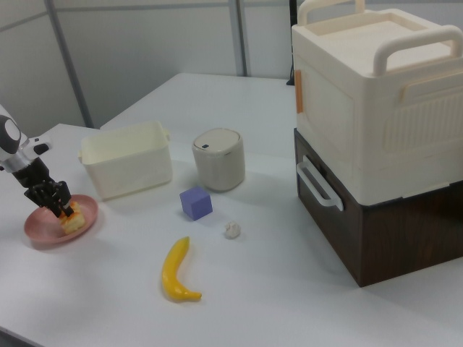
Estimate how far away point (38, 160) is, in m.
1.095
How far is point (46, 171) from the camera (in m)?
1.111
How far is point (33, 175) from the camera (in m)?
1.081
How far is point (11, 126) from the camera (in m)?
0.985
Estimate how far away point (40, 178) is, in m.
1.093
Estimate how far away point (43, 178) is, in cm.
110.0
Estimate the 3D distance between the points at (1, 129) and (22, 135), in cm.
12.1
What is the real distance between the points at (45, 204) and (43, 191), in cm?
6.1
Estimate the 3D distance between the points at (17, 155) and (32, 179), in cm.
7.2
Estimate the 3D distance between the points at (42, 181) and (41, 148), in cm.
9.0
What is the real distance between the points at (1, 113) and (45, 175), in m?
0.183
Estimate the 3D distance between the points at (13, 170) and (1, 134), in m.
0.144
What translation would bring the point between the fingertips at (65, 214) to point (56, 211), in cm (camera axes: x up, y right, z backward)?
0.8, -2.4, -0.1
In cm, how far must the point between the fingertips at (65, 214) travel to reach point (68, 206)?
4.1
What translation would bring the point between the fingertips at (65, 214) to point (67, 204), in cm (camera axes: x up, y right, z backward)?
2.9, 1.7, 3.0
